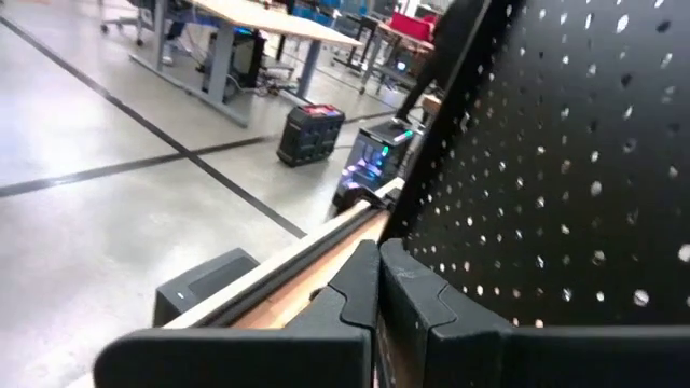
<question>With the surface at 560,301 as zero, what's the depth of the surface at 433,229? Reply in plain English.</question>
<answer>Compared with the surface at 560,301, the surface at 433,229 is farther from the lens by 0.16 m.</answer>
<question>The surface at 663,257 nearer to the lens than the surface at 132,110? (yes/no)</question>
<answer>Yes.</answer>
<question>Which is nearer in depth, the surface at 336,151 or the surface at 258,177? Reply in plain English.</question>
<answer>Between the surface at 336,151 and the surface at 258,177, the one closer to the camera is the surface at 258,177.</answer>
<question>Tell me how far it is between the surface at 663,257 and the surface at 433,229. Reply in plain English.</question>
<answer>Measured point to point, the surface at 663,257 and the surface at 433,229 are 0.21 m apart.</answer>
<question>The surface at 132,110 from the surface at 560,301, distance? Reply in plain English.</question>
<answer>Going straight from the surface at 132,110 to the surface at 560,301 covers 2.79 m.</answer>
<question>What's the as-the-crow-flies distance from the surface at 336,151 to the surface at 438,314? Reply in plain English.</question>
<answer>Straight-line distance, the surface at 336,151 to the surface at 438,314: 2.92 m.</answer>
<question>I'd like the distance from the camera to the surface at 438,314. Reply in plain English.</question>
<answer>From the viewpoint of this photo, the surface at 438,314 is 0.06 m away.</answer>
